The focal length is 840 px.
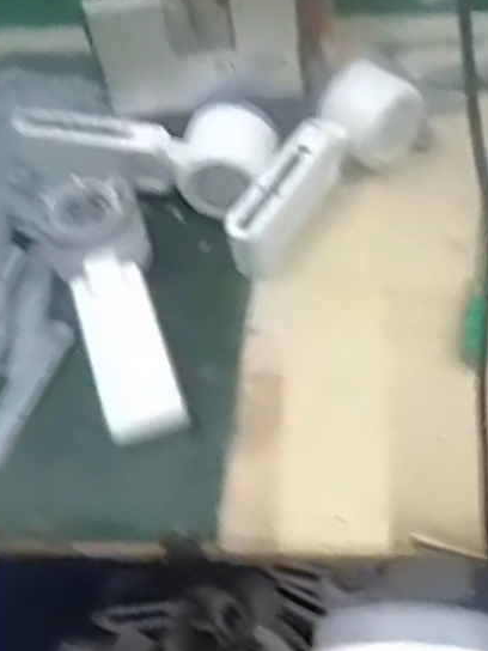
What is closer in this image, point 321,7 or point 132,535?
point 132,535

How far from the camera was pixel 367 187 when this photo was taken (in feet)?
1.76

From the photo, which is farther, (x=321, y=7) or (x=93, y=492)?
(x=321, y=7)

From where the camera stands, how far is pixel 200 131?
51.6cm

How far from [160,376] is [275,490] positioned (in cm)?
8.7

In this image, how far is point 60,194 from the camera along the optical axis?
48.9 centimetres

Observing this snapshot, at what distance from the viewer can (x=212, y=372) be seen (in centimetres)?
46.3

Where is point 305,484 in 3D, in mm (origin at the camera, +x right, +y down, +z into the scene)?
(31, 78, 413)

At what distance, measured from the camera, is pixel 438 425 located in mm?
420

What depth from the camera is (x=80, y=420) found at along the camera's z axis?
45.6 cm

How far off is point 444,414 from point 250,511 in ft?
0.36

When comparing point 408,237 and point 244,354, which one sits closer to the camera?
point 244,354

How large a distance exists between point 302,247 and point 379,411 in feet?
0.40

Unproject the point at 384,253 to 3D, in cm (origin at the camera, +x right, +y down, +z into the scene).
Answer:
(8.5, -4.4, 50.4)

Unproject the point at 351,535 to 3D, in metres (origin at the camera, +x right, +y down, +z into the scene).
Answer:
(0.051, 0.099, 0.393)

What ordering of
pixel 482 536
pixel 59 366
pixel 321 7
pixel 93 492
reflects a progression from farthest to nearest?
1. pixel 321 7
2. pixel 59 366
3. pixel 93 492
4. pixel 482 536

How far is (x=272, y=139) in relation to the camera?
0.52 metres

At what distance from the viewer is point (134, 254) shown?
49.4cm

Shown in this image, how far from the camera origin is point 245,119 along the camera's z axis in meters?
0.51

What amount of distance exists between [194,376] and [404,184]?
0.19 metres

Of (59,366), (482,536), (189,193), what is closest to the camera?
(482,536)

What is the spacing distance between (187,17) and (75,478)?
0.27 meters

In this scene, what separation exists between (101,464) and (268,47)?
261 millimetres
